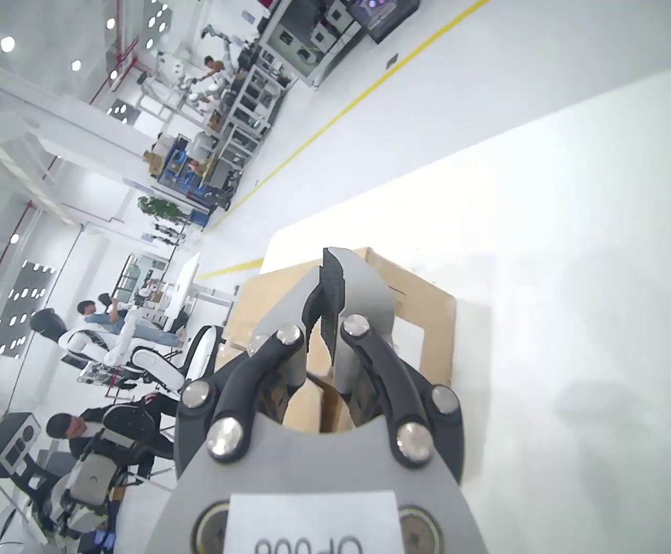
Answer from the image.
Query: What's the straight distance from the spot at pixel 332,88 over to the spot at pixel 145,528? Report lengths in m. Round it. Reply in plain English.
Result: About 5.4 metres, straight-line.
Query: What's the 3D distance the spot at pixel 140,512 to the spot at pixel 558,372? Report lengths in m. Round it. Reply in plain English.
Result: I'd say 4.5 metres.
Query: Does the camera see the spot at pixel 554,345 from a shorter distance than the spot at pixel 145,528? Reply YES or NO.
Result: YES
